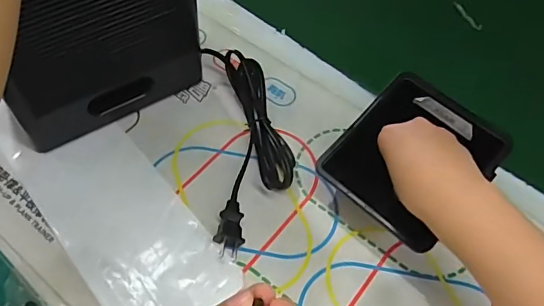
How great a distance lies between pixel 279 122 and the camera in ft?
1.655

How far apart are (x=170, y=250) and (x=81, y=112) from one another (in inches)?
6.36

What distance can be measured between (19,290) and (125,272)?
0.310ft

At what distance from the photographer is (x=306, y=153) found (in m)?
0.486

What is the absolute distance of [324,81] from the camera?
1.768 feet

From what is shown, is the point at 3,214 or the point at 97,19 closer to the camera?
the point at 97,19

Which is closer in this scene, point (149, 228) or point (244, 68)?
point (149, 228)

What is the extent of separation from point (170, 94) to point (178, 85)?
14 millimetres

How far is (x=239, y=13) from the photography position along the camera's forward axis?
0.581 meters

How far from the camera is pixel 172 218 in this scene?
433 mm

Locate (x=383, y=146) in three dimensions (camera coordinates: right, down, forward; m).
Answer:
(0.094, -0.006, 0.399)

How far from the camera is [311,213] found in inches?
17.60

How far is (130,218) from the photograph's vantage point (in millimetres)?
429

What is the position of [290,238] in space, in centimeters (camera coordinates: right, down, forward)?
(1.7, 7.9, 43.3)

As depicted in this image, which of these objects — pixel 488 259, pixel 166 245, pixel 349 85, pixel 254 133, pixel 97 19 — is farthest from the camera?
pixel 349 85

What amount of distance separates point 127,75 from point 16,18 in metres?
0.242

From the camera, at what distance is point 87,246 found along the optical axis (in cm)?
40.9

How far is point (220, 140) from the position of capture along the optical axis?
484 millimetres

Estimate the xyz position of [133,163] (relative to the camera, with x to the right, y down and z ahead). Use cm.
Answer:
(-13.9, 1.1, 46.0)

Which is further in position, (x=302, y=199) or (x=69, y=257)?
(x=302, y=199)

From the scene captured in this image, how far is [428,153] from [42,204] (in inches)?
13.64

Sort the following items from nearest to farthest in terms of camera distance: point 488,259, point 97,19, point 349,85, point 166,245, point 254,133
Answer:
point 488,259 < point 97,19 < point 166,245 < point 254,133 < point 349,85

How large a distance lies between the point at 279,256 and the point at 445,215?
151 millimetres
